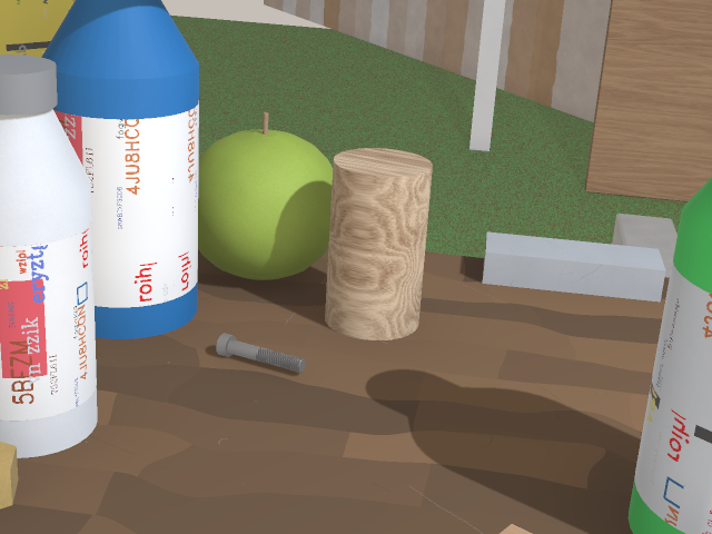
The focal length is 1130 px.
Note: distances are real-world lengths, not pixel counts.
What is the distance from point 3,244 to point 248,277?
0.618 ft

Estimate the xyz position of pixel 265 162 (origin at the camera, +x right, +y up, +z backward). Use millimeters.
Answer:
(-42, 48, -520)

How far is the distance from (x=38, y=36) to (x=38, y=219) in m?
0.17

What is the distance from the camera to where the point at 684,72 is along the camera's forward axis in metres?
2.80

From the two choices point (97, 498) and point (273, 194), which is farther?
point (273, 194)

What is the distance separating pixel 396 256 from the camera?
488mm

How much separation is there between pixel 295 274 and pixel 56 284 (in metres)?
0.18

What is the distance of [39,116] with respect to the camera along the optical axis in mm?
368

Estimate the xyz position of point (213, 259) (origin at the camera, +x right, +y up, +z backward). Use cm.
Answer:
(-6.8, 0.3, -53.9)

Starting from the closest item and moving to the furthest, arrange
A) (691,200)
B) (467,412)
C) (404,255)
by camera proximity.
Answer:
(691,200)
(467,412)
(404,255)

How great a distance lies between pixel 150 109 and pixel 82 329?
10.5cm

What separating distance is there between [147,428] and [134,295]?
80mm

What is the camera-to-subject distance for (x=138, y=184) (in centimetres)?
46.3

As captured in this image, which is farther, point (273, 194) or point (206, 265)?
point (206, 265)

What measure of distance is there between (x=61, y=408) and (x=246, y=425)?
0.07 m

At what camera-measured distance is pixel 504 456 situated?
0.42 metres

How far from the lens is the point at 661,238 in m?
1.93

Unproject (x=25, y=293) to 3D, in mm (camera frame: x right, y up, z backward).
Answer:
(-109, -9, -374)

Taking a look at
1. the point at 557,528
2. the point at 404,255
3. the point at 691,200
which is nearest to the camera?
the point at 691,200

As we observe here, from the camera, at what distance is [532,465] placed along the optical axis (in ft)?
1.35

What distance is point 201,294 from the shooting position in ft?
1.76

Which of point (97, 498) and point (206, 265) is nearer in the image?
point (97, 498)

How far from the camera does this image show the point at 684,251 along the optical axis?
1.107 ft
